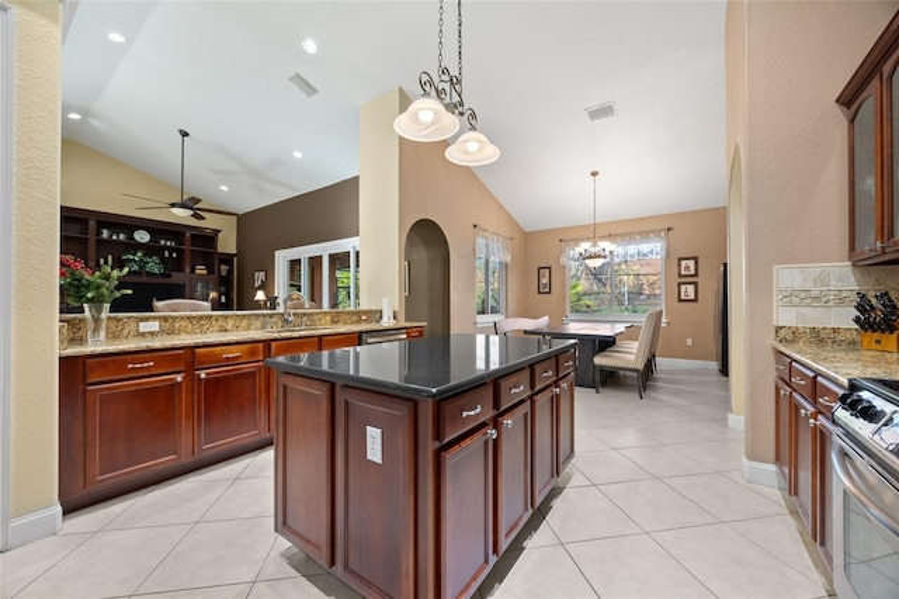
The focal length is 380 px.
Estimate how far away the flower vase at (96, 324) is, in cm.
222.3
